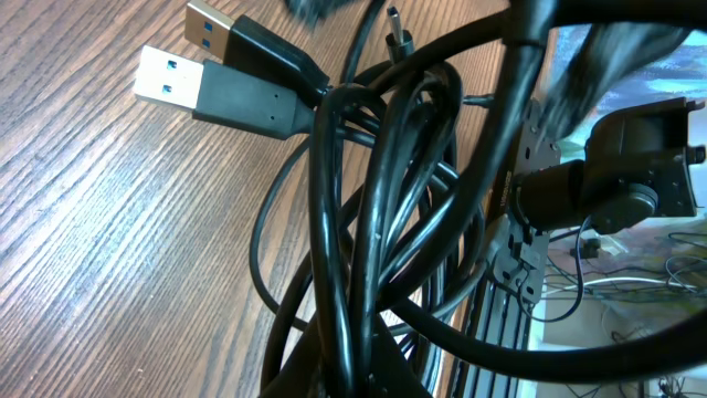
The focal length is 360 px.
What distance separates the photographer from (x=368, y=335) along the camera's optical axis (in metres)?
0.072

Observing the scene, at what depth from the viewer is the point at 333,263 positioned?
2.84 inches

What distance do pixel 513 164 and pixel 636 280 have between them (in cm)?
103.4

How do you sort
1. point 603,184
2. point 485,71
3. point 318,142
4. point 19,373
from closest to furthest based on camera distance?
point 318,142 < point 19,373 < point 603,184 < point 485,71

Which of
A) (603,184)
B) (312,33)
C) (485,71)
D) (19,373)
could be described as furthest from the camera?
(485,71)

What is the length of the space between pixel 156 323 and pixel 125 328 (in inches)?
0.65

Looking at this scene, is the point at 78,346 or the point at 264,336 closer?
the point at 78,346

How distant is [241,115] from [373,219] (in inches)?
1.75

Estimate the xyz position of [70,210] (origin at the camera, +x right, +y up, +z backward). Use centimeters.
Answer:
(-17.1, -0.7, -21.3)

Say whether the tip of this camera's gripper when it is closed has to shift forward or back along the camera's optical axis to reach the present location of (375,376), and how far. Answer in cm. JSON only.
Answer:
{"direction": "back", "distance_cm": 3.1}

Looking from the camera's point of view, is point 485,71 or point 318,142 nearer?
point 318,142

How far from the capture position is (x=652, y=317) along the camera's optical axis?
1.836 metres

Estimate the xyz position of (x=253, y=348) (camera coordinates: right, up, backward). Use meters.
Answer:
(-0.069, -0.102, -0.245)

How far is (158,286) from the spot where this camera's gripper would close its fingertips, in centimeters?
18.1

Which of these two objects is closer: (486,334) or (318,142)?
(318,142)

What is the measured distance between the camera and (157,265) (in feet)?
0.750

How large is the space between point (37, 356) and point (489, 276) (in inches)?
13.11

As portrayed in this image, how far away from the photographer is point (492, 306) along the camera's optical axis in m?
0.336

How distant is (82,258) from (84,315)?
3.3 centimetres

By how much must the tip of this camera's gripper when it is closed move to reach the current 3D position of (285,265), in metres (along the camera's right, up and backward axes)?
(-0.051, -0.016, -0.174)

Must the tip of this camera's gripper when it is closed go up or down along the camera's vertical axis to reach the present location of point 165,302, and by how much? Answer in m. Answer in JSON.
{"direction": "down", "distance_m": 0.032}

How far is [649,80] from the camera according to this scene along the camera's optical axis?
2.539ft

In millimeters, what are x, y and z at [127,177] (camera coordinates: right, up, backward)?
(-148, 14, -232)

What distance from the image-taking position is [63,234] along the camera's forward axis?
0.209m

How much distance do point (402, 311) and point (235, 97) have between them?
0.067 m

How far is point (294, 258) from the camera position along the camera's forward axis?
10.78 inches

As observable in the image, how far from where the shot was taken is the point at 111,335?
8.24 inches
